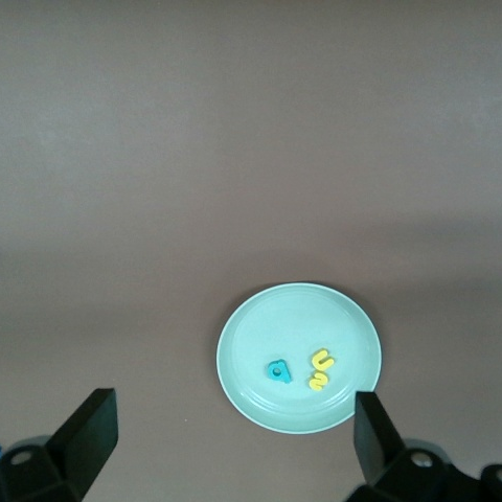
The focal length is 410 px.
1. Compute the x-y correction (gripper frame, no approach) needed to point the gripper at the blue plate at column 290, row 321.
right: 4.3 centimeters, down: 6.3 centimeters
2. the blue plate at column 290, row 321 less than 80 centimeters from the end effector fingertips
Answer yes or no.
yes
